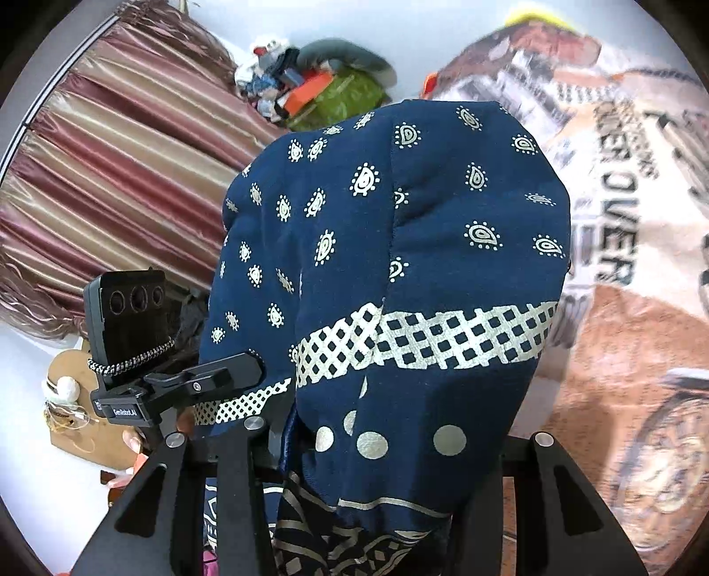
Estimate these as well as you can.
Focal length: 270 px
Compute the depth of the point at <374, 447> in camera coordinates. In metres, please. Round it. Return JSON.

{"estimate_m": 0.07}

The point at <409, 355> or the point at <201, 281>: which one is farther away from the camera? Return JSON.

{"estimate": "point at <201, 281>"}

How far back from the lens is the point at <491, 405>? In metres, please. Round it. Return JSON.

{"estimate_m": 0.06}

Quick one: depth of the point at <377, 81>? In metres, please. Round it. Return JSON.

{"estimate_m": 1.28}

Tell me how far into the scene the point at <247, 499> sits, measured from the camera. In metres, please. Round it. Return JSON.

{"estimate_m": 0.05}

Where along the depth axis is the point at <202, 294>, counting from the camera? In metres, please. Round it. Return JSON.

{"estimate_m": 1.24}

